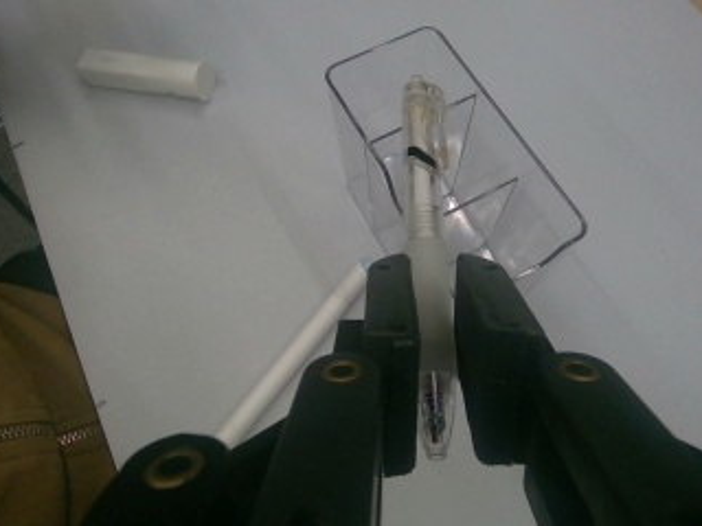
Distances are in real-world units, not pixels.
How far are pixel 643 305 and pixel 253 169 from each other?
10.39 inches

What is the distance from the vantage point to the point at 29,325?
1.085 ft

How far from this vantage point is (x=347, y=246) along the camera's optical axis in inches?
11.95

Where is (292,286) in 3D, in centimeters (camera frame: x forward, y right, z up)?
(29.6, -3.5, -1.4)

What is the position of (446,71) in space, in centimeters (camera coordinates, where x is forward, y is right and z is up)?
(23.2, 4.7, 9.5)

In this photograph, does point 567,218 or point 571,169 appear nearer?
point 567,218

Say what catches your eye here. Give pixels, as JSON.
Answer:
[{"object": "clear pen", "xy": [420, 165]}]

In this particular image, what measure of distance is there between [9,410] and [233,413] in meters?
0.113

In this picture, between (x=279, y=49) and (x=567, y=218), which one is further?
(x=279, y=49)

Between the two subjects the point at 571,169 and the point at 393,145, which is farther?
the point at 571,169

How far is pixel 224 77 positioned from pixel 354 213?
0.148 m

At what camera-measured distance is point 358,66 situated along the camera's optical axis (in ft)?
0.753

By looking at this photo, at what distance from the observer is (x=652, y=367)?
264 mm

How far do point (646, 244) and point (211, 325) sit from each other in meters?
0.275

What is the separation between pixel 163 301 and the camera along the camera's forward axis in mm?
298

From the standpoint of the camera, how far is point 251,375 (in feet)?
0.913

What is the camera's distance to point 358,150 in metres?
0.229

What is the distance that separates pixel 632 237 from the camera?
293 mm
